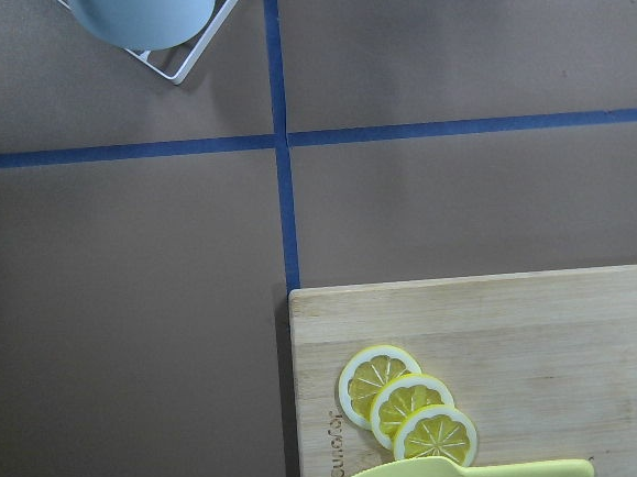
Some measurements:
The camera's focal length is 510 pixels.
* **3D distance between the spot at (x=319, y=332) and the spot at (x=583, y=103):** 10 inches
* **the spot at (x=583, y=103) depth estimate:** 14 inches
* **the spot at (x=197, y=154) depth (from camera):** 14 inches
